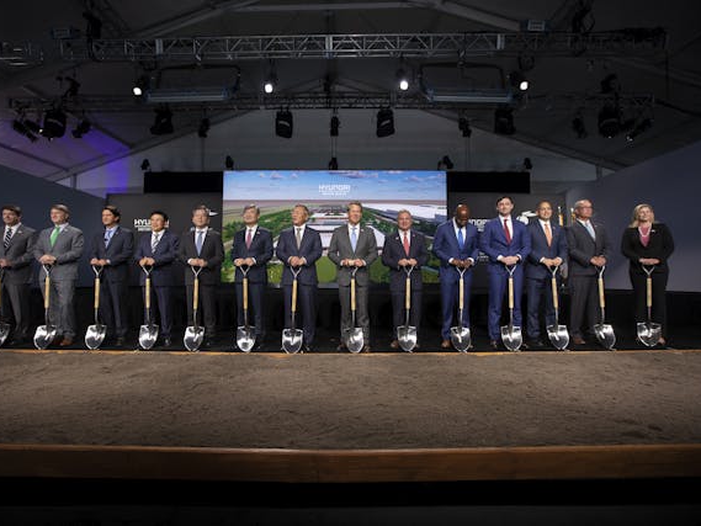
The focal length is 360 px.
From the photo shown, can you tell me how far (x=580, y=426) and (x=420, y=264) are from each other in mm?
2787

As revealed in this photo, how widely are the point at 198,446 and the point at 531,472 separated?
159cm

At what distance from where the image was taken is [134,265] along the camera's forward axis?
8.23 m

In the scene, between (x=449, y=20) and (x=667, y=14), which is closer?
(x=667, y=14)

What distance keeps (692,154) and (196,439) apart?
9967mm

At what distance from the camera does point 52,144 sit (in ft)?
36.0

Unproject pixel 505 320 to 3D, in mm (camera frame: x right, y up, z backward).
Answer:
(2680, -1002, -6411)

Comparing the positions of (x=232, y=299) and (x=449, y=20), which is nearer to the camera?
(x=232, y=299)

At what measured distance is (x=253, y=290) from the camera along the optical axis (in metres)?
4.66

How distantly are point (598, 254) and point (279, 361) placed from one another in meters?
4.18

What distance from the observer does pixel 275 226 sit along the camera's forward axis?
865 cm

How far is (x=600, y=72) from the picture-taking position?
8213 mm

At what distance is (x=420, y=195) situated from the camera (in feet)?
28.9

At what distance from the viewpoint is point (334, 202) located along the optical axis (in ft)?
28.5

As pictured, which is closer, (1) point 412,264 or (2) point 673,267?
(1) point 412,264

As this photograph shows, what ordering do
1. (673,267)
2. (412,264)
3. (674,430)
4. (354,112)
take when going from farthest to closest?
(354,112) → (673,267) → (412,264) → (674,430)

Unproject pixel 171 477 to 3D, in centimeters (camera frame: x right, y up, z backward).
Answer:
(-83, -99, -166)

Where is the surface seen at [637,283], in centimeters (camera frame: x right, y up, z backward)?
(364, -26, -476)

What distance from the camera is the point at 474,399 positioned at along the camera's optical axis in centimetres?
247

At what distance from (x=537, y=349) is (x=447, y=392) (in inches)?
97.3

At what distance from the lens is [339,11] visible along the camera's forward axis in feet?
25.9

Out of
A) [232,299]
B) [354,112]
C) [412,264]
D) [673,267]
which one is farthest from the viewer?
[354,112]

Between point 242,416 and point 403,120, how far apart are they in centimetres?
1144
